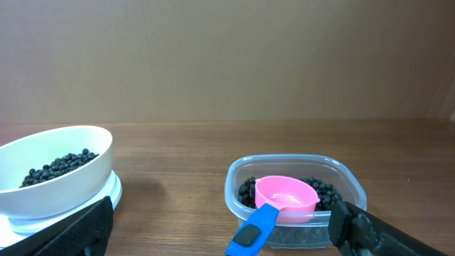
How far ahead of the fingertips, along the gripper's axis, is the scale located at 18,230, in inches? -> around 5.2 inches
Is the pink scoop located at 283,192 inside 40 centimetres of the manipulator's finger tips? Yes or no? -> yes
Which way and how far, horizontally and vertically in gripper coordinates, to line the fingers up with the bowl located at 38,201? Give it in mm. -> left: 213 millimetres, down: 114 millimetres
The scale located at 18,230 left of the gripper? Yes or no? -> yes
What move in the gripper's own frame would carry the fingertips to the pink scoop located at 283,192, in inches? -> right: 3.0 inches, down: 5.3 inches, forward: 6.8 inches
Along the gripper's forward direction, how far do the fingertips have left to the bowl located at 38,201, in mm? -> around 128 millimetres
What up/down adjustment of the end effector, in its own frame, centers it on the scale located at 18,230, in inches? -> down: 6.4 inches
